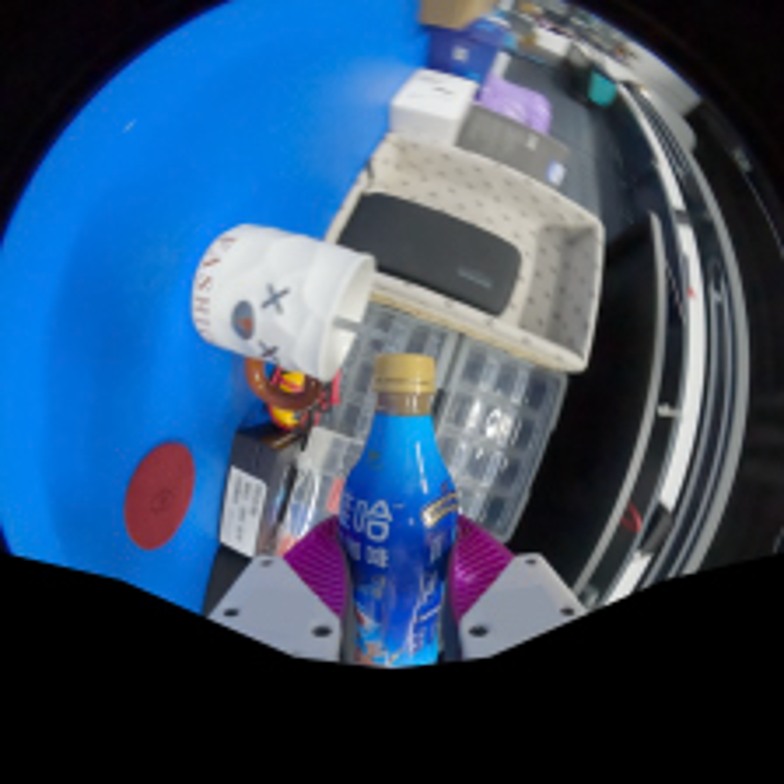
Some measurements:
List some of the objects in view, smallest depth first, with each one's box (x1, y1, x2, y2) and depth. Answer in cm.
1. white paper cup: [192, 224, 374, 382], 13.5 cm
2. red round coaster: [122, 444, 196, 550], 15.6 cm
3. black box: [220, 424, 301, 556], 27.4 cm

